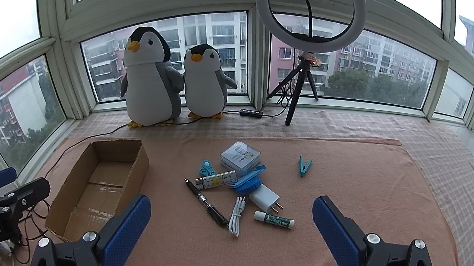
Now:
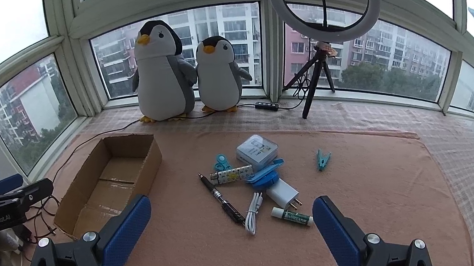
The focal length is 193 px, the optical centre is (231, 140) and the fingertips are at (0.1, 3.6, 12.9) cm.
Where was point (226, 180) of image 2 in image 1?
[211, 185]
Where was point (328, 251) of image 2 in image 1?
[310, 252]
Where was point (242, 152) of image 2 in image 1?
[226, 158]
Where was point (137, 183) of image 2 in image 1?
[126, 187]
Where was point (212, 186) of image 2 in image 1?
[197, 191]
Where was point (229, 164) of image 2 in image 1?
[213, 169]
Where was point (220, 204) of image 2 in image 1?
[205, 208]
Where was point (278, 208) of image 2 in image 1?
[261, 212]
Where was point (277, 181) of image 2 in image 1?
[259, 186]
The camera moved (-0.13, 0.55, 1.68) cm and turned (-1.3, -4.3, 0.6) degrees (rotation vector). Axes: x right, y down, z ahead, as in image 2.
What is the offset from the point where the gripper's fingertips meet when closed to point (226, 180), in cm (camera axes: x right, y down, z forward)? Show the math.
Same point in image 1: (211, 185)
Lens distortion: small
Without the rotation = (211, 185) rotated by (1.3, 4.3, -0.6) degrees = (226, 180)
Disparity in x = 226 - 226 = 0 px, too small to triangulate
Estimated depth: about 35.6 cm
Right of the camera: about -0.8 cm
Down from the camera: about 7.6 cm
Offset = (right, down, depth) - fingertips = (-0.8, 7.6, 35.6) - (0.1, 3.6, 12.9) = (-0.9, 4.0, 22.7) cm
Between the fingers? no
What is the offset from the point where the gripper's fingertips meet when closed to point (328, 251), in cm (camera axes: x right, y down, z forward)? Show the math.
Same point in image 1: (310, 252)
Lens distortion: too large to triangulate
Estimated depth: about 23.5 cm
Right of the camera: about 15.1 cm
Down from the camera: about 17.3 cm
Offset = (right, down, depth) - fingertips = (15.1, 17.3, 23.5) - (0.1, 3.6, 12.9) = (15.0, 13.7, 10.6) cm
Between the fingers? no
